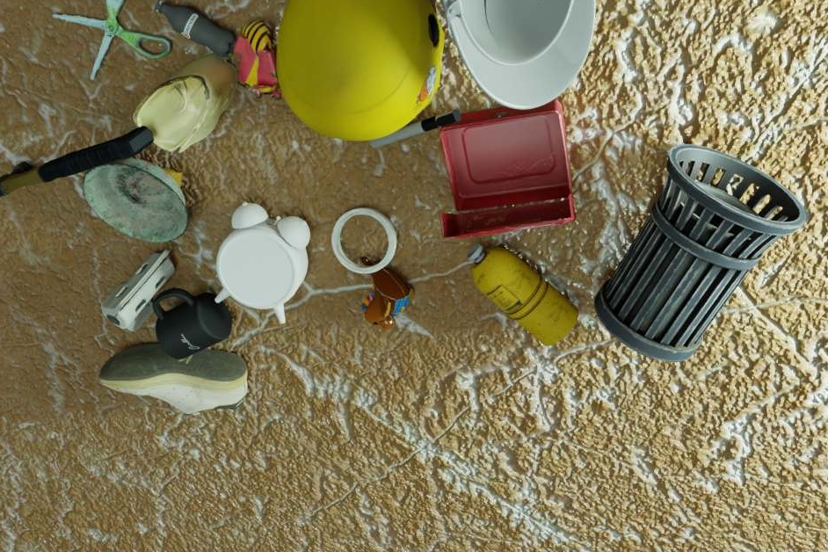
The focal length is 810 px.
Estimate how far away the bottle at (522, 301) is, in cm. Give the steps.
Opposite edges: (472, 249), (568, 333)
Physical span parallel to the image plane ~ 17.3 cm
Span in pixels = sqrt((568 - 472)**2 + (333 - 249)**2) = 128 px
Depth = focal length * physical span / span in pixels = 810 * 17.3 / 128 = 109.5 cm
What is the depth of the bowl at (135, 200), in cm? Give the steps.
Opposite edges: (83, 176), (187, 219)
Physical span parallel to the image plane ~ 16.2 cm
Span in pixels = sqrt((187 - 83)**2 + (219 - 176)**2) = 113 px
Depth = focal length * physical span / span in pixels = 810 * 16.2 / 113 = 116.1 cm
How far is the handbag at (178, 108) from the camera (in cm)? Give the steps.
Opposite edges: (152, 142), (235, 68)
Physical span parallel to the image plane ~ 14.3 cm
Span in pixels = sqrt((235 - 152)**2 + (142 - 68)**2) = 111 px
Depth = focal length * physical span / span in pixels = 810 * 14.3 / 111 = 104.4 cm
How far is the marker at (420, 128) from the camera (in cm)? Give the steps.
Opposite edges: (370, 143), (461, 113)
Physical span parallel to the image plane ~ 12.2 cm
Span in pixels = sqrt((461 - 370)**2 + (143 - 113)**2) = 96 px
Depth = focal length * physical span / span in pixels = 810 * 12.2 / 96 = 102.9 cm
